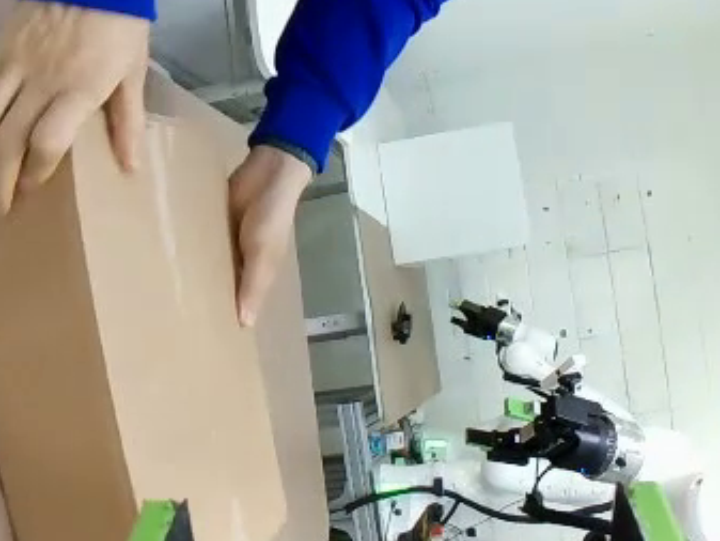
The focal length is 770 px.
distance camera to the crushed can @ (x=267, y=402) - No crushed can in view
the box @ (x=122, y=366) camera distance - 0.450 meters
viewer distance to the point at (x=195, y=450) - 0.527 meters
